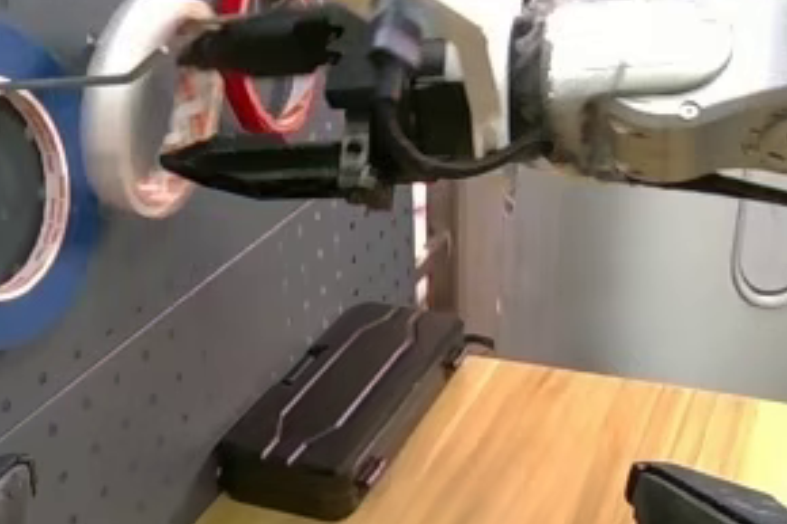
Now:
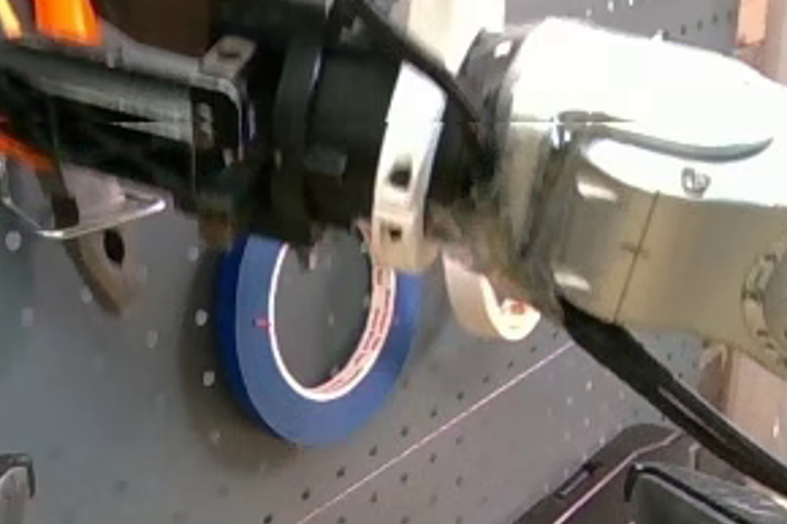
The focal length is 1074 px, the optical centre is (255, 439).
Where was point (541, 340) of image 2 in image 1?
[245, 225]
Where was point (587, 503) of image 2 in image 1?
[314, 386]
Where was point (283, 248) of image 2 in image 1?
out of view
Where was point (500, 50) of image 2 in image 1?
moved
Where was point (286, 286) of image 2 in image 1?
out of view
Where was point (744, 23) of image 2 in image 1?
out of view
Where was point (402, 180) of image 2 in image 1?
moved
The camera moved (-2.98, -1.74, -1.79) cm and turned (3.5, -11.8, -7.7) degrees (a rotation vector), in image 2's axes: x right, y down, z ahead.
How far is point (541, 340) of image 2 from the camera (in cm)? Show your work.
Match in image 1: (245, 225)
Lens distortion: small
Corrected for the turn = (245, 225) rotated by (-3.5, 11.8, 7.7) degrees = (492, 304)
Shift in x = 492 - 541 = -49 px
Pixels from centre = 492 - 255 = 237 px
Depth = (focal length * move right - pixels from centre * move ahead) / shift = (1074 * (-2.98) - 237 * (-1.79)) / (-49) = (-3200.52 - (-424.23)) / (-49) = -2776.29 / (-49) = 56.7 cm
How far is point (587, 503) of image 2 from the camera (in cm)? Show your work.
Match in image 1: (314, 386)
Lens distortion: small
Corrected for the turn = (314, 386) rotated by (-3.5, 11.8, 7.7) degrees = (543, 475)
Shift in x = 543 - 587 = -44 px
Pixels from centre = 543 - 255 = 288 px
Depth = (focal length * move right - pixels from centre * move ahead) / shift = (1074 * (-2.98) - 288 * (-1.79)) / (-44) = (-3200.52 - (-515.52)) / (-44) = -2685 / (-44) = 61.0 cm
